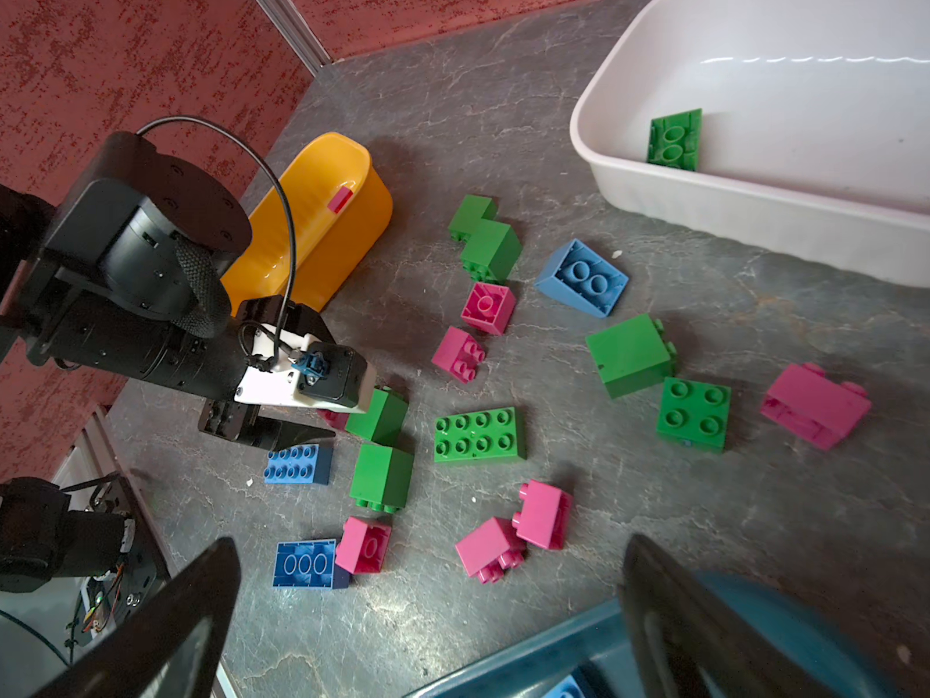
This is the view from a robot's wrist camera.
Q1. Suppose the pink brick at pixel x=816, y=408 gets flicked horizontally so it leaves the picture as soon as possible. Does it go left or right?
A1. Right

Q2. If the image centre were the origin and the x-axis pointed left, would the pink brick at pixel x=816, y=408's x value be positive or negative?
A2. Negative

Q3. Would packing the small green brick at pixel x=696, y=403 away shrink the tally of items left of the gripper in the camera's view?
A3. No

